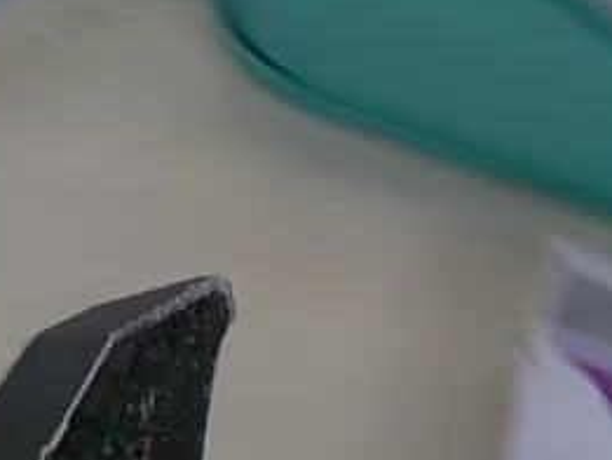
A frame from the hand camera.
deeper object, the spot at (x=573, y=26) vs the spot at (x=184, y=379) = the spot at (x=573, y=26)
camera-to-spot at (x=64, y=379) distance = 2.8 inches
which farther the spot at (x=296, y=85) or the spot at (x=141, y=362) = the spot at (x=296, y=85)
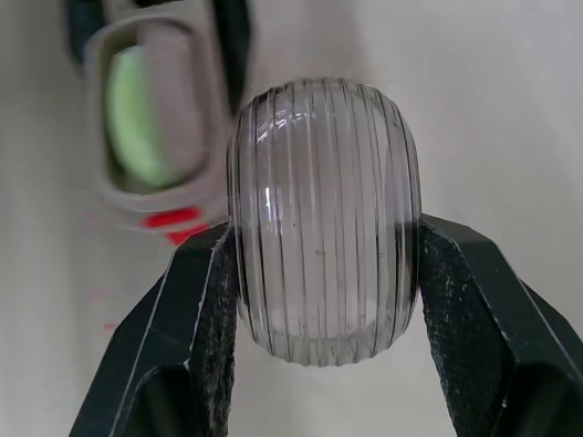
deeper object, the spot at (x=101, y=394) vs the spot at (x=380, y=49) = the spot at (x=380, y=49)
camera-to-spot at (x=491, y=315) distance = 2.4 inches
which farther the spot at (x=172, y=179) or the spot at (x=378, y=159) = the spot at (x=172, y=179)
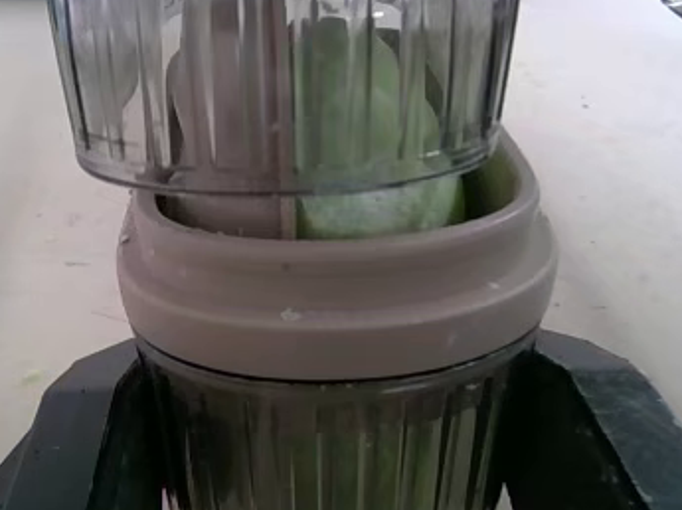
deeper object, the spot at (x=641, y=109) vs the spot at (x=641, y=404) = the spot at (x=641, y=109)
camera-to-pale green soap at pixel (x=378, y=129) distance = 2.6 inches
which farther the spot at (x=588, y=295) or the spot at (x=445, y=313) = the spot at (x=588, y=295)
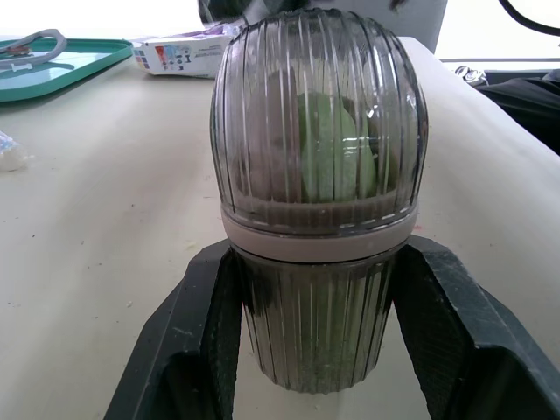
deeper object, the spot at (x=182, y=82) vs the spot at (x=343, y=323) = the spot at (x=182, y=82)
camera-to-green soap at pixel (x=328, y=144) distance = 2.4 inches
which farther the spot at (x=201, y=181) or the spot at (x=158, y=325) = the spot at (x=201, y=181)
